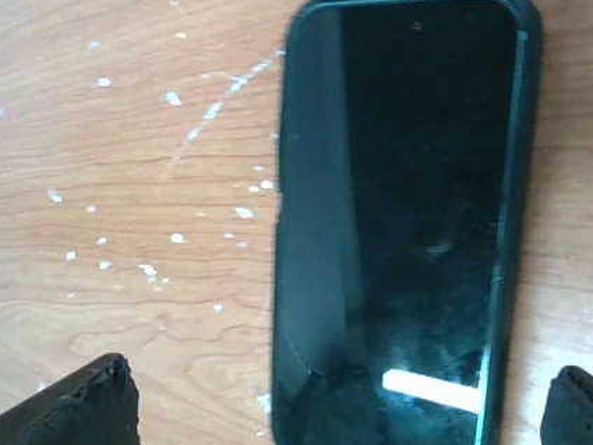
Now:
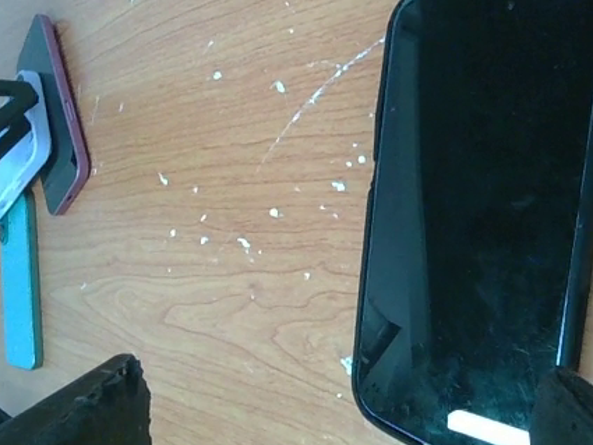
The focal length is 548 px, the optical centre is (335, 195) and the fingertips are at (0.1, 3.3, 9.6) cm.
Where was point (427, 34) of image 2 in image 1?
[329, 52]
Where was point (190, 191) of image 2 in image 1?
[85, 211]
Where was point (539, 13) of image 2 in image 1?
[448, 37]
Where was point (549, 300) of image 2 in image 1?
[469, 353]
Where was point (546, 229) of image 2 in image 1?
[464, 278]
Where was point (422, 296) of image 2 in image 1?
[338, 341]
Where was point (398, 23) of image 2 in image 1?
[297, 37]
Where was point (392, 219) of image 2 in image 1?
[302, 258]
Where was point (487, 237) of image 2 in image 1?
[403, 284]
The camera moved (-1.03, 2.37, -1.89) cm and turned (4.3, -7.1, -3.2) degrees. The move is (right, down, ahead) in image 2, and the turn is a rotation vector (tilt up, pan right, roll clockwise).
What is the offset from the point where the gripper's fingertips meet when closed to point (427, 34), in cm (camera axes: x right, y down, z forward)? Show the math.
Match in image 1: (329, 52)
Lens distortion: small
Corrected for the turn = (329, 52) rotated by (-4.3, 7.1, 3.2) degrees = (404, 96)
Disparity in y = 96 - 34 = 62 px
Pixels from centre = 96 - 195 = -99 px
Depth = (focal length · move down - pixels from centre · move ahead) / disparity = (548 · 2.37 - (-99) · (-1.89)) / 62 = (1298.76 - 187.11) / 62 = 1111.65 / 62 = 17.9 cm
Right of the camera = (x - centre x) · depth / focal length = (427 - 335) · 17.9 / 548 = 3.0 cm
Down from the camera = (y - centre y) · depth / focal length = (34 - 195) · 17.9 / 548 = -5.3 cm
From the fingertips = (right, down, depth) - fingertips = (3.0, -5.3, 17.9) - (0.1, 3.3, 9.6) = (2.9, -8.6, 8.3) cm
Between the fingers? no
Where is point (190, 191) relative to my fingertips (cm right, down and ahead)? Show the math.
Match in image 1: (85, 211)
Lens distortion: small
Corrected for the turn = (85, 211) rotated by (-4.3, 7.1, 3.2) degrees = (161, 239)
Disparity in y = 239 - 191 = 48 px
Pixels from centre = 239 - 195 = 44 px
Depth = (focal length · move down - pixels from centre · move ahead) / disparity = (548 · 2.37 - 44 · (-1.89)) / 48 = (1298.76 - (-83.16)) / 48 = 1381.92 / 48 = 28.8 cm
Right of the camera = (x - centre x) · depth / focal length = (190 - 335) · 28.8 / 548 = -7.6 cm
Down from the camera = (y - centre y) · depth / focal length = (191 - 195) · 28.8 / 548 = -0.2 cm
From the fingertips = (right, down, depth) - fingertips = (-7.6, -0.2, 28.8) - (0.1, 3.3, 9.6) = (-7.7, -3.5, 19.2) cm
Between the fingers? no
